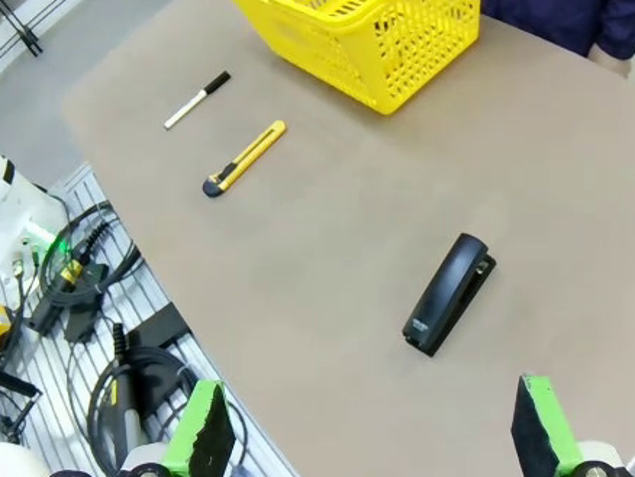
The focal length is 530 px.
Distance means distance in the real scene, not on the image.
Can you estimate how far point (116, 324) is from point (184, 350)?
5.4 in
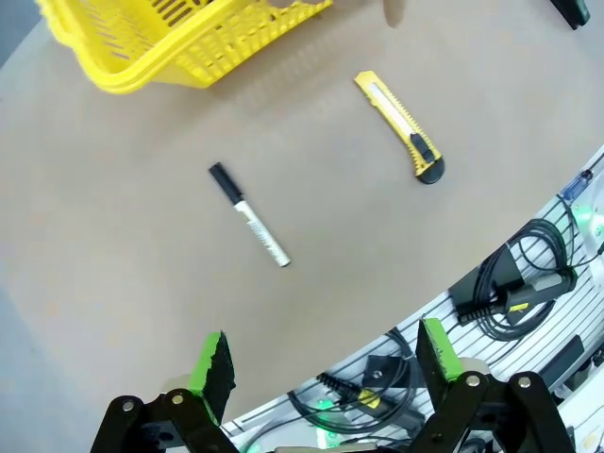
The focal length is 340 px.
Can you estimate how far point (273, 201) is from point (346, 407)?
16.1 in
